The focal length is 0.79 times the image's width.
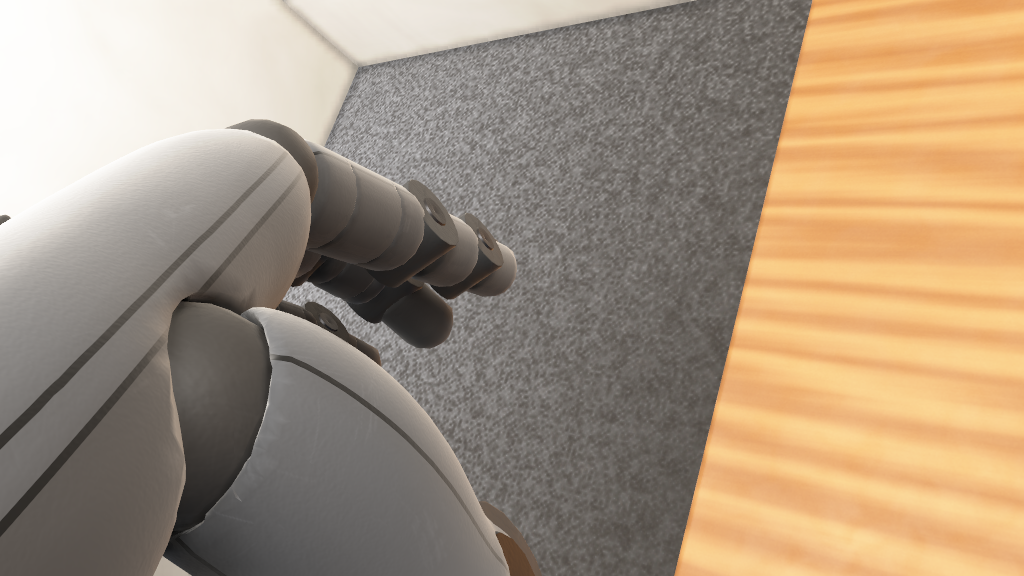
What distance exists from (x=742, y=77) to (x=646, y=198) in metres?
0.33

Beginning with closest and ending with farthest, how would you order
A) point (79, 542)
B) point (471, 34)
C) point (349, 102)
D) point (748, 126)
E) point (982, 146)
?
point (79, 542)
point (982, 146)
point (748, 126)
point (471, 34)
point (349, 102)

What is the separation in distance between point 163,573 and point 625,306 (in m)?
1.16

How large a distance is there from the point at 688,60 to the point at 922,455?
147.0cm

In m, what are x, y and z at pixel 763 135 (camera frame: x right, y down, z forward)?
(0.512, -0.310, 1.659)

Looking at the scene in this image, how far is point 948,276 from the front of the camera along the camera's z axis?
23.28 inches

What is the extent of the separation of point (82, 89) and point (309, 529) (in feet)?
7.59

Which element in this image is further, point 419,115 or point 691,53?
point 419,115

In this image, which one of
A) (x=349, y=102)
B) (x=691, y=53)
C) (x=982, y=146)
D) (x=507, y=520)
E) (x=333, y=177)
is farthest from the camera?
(x=349, y=102)

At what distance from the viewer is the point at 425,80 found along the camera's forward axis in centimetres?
246.7

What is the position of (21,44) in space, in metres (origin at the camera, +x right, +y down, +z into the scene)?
(-1.177, -0.584, 1.956)

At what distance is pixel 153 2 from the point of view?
7.205 feet

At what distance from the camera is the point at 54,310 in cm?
7.1

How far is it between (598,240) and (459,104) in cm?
74.7

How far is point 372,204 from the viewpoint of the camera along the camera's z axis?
0.15 metres

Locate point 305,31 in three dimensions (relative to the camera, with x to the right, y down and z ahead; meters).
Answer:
(-0.651, -0.809, 2.570)

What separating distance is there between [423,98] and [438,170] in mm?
317

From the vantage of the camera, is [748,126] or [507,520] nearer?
[507,520]

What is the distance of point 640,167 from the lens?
1.81m

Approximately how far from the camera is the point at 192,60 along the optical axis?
2.29 m

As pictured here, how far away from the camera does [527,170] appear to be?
2.03m

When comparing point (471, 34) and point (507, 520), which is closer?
point (507, 520)

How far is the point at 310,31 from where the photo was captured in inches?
101.73
